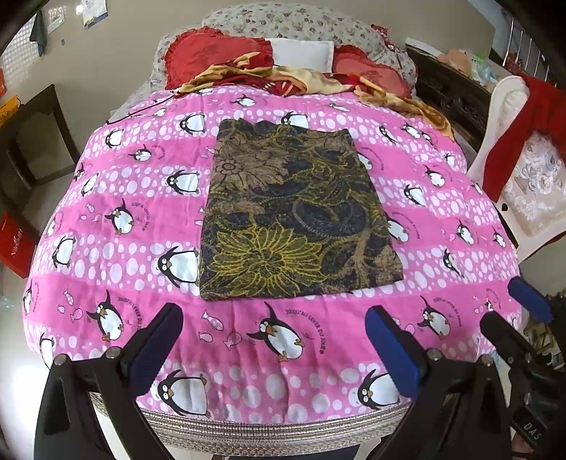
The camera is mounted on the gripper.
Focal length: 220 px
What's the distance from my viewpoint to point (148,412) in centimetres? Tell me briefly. Its depth is about 12.8 cm.
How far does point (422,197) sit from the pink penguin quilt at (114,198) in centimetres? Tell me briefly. approx 50.7 cm
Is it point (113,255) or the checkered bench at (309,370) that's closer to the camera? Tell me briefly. The camera can't see the checkered bench from here.
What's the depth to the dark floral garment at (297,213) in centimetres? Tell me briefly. I'd say 24.2 cm.
